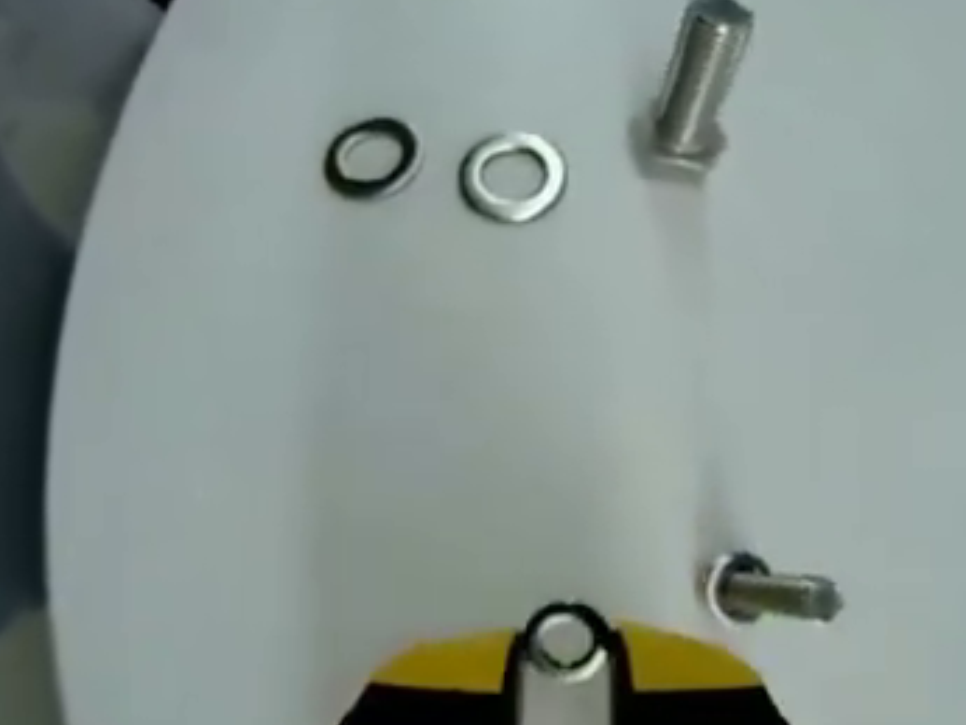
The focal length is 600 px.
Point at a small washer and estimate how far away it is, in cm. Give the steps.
Position in the image: (511, 211)
Edge pixels: (463, 177), (564, 177)
Apparent size = 564 - 463 = 101 px
Physical size: about 3.3 cm
Depth = focal length * physical size / apparent size = 600 * 3.3 / 101 = 19.6 cm
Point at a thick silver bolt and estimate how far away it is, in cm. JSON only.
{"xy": [715, 23], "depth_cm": 13.2}
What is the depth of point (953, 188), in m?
0.198
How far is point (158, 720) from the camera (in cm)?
13.3
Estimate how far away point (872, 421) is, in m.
0.168
